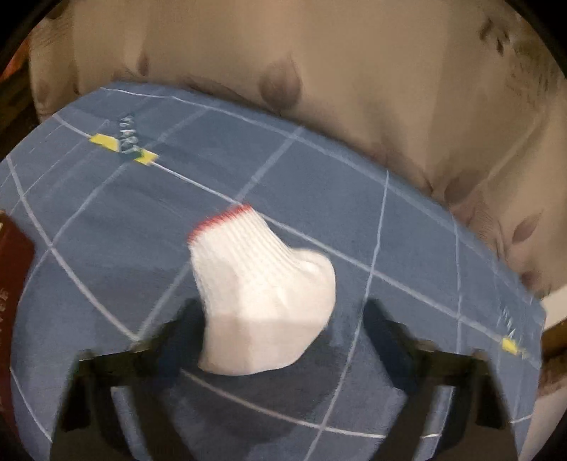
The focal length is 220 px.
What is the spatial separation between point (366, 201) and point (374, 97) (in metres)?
0.127

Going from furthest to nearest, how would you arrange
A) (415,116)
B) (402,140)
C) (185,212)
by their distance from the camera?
(402,140) → (415,116) → (185,212)

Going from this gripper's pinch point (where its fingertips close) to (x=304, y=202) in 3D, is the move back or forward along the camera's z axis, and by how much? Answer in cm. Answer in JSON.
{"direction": "forward", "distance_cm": 5.9}

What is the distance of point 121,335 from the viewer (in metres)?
0.098

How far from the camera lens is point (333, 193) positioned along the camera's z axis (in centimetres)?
20.4

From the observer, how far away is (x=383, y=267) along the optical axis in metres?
0.173

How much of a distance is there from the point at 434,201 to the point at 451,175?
1.92 inches

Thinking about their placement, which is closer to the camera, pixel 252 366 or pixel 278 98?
pixel 252 366

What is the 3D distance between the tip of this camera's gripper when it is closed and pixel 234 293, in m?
0.039

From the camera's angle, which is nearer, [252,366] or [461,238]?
[252,366]

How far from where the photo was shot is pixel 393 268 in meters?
0.175

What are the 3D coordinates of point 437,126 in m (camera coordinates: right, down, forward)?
(0.184, -0.135, 0.184)

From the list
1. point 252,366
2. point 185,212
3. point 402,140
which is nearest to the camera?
point 252,366

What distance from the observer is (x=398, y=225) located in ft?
0.672

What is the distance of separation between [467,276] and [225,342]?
277mm

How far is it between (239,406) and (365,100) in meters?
0.304

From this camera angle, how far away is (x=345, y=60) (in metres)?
0.173

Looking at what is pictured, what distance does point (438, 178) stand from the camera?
23.0 cm

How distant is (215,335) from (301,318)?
4.4 centimetres

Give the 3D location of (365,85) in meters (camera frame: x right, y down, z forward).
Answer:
(0.095, -0.177, 0.189)

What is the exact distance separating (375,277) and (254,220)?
0.110m

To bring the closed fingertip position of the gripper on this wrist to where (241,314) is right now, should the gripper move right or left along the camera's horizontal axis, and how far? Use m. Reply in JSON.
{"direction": "left", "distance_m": 0.020}

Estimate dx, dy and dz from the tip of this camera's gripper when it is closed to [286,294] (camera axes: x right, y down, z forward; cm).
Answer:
(0.1, -1.0, -2.2)

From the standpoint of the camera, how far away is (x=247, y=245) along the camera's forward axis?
112mm

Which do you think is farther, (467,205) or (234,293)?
(467,205)

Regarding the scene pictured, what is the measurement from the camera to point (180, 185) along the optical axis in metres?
0.167

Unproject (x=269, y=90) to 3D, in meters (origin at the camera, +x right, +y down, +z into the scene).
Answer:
(-0.015, -0.191, 0.230)
